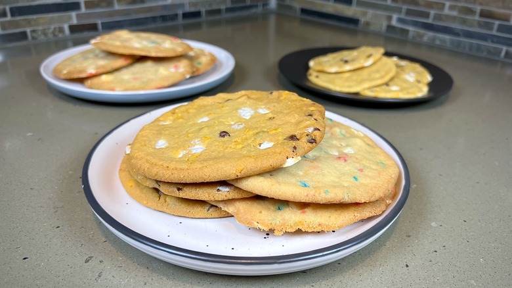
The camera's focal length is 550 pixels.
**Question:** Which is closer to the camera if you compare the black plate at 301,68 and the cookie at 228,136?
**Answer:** Between the black plate at 301,68 and the cookie at 228,136, the one more in the foreground is the cookie.

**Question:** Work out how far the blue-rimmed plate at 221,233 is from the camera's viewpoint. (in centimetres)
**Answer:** The blue-rimmed plate at 221,233 lies at roughly 35.8 cm from the camera.

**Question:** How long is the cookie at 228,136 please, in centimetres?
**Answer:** Measured along its longest side, the cookie at 228,136 is about 13.6 cm.

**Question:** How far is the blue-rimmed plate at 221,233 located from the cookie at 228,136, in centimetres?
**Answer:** Measured in 3D, the distance from the blue-rimmed plate at 221,233 to the cookie at 228,136 is 6.7 cm.

